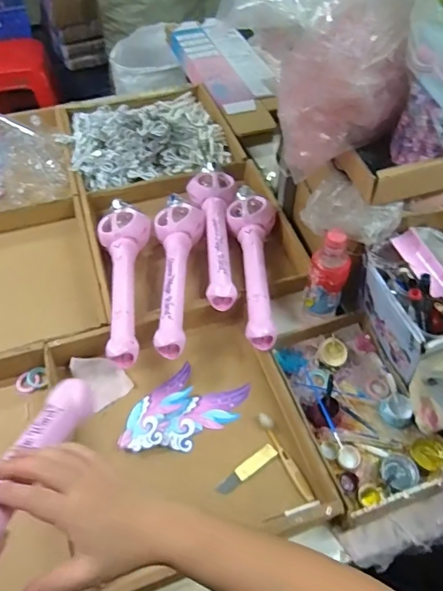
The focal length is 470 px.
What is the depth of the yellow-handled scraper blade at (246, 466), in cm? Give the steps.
Edge pixels: (217, 492), (275, 448)
Physical size ≈ 10.6 cm
Size in the image = √((275 - 217)² + (492 - 448)²) = 73 px
Depth = focal length × physical size / size in the image = 470 × 10.6 / 73 = 68.2 cm
